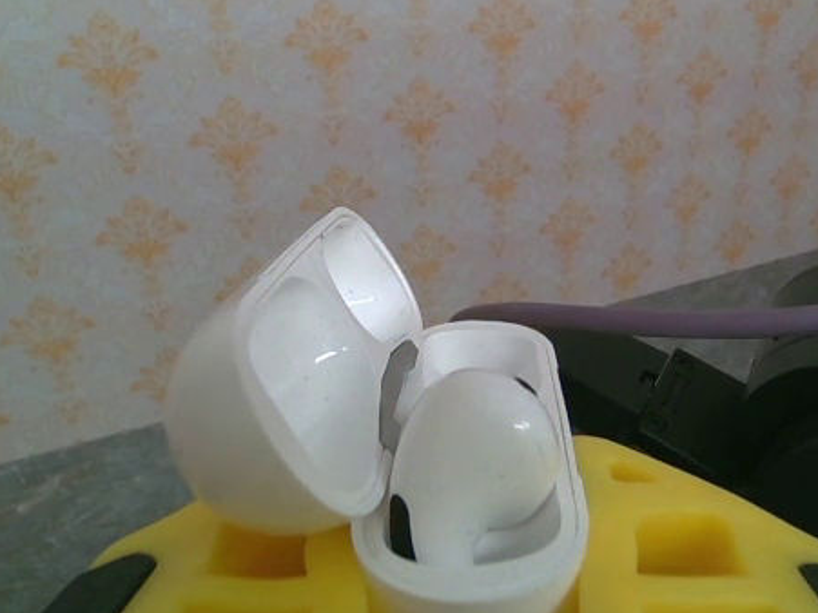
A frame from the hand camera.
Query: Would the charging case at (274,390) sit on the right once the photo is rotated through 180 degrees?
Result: yes
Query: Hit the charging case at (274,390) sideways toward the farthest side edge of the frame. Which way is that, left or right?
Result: right
